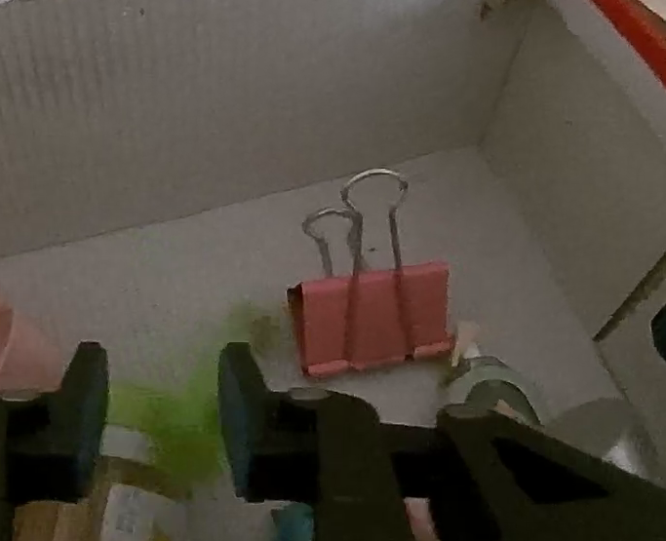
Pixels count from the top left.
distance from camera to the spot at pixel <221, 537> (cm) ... 19.8
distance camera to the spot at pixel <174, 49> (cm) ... 19.1
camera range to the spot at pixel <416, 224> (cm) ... 27.0
